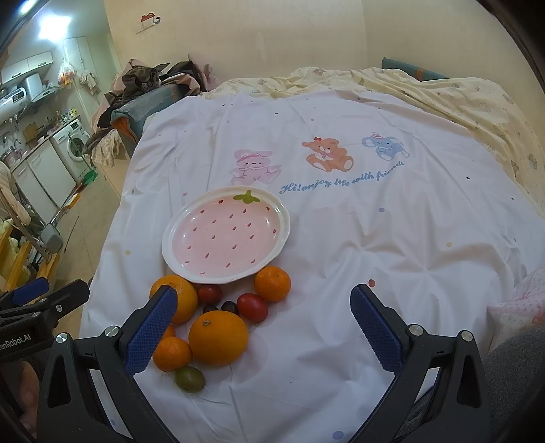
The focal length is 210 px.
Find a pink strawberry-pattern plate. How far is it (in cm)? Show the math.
Pixel: (222, 237)
Endpoints: (164, 257), (287, 211)
Span in pixels = sqrt((287 - 164)^2 + (257 - 211)^2) = 131 px
Real span ≈ 19.6 cm
Depth = focal length * real span / span in pixels = 210 * 19.6 / 131 = 31.4 cm
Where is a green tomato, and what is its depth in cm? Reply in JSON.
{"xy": [190, 379], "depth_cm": 16.1}
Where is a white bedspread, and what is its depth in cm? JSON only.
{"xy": [434, 222], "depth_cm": 25.6}
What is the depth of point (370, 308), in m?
0.082
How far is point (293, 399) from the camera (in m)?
0.143
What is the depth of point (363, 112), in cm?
57.9
